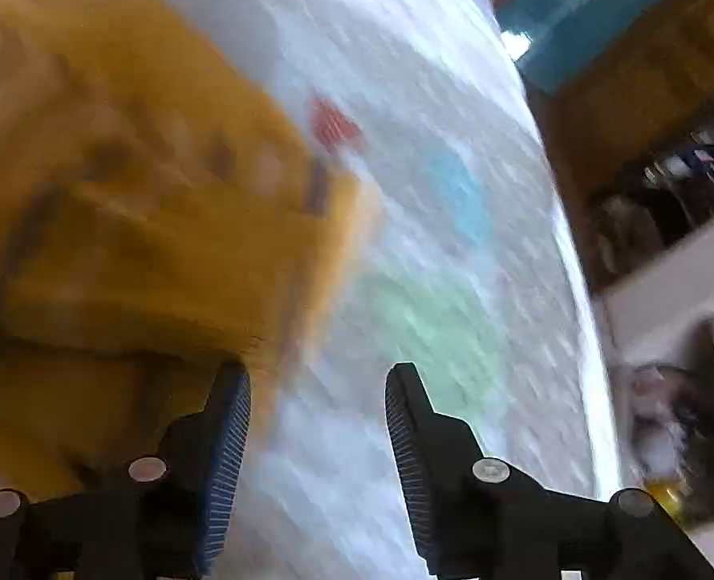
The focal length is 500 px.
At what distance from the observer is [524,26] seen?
2557 millimetres

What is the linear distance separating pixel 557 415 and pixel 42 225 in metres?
0.302

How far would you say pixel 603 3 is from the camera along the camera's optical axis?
234.0 cm

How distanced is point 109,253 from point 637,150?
102.05 inches

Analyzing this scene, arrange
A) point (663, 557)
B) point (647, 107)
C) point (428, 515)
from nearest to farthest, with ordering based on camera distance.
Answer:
point (663, 557), point (428, 515), point (647, 107)

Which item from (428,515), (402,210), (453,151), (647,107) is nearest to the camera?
(428,515)

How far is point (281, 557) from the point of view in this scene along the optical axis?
0.160m

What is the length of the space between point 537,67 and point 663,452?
2.462 metres

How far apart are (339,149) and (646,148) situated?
2416 mm

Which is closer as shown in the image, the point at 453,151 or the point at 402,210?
the point at 402,210

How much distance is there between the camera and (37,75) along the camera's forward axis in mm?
154

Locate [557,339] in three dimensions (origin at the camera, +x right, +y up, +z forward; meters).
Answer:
(0.144, -0.038, 0.336)

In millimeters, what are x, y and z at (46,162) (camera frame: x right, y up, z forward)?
(-111, 44, 148)

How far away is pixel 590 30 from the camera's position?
8.288 feet

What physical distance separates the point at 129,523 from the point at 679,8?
3319 millimetres

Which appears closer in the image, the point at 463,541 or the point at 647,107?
the point at 463,541

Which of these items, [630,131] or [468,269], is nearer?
[468,269]

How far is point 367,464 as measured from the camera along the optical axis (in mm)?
200

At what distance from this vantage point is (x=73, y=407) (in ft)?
0.425

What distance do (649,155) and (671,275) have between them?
95.5 centimetres

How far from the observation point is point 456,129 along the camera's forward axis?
393 millimetres

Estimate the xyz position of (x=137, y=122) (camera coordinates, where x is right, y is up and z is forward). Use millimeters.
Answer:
(-88, 66, 176)

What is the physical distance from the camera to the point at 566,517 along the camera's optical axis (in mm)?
70
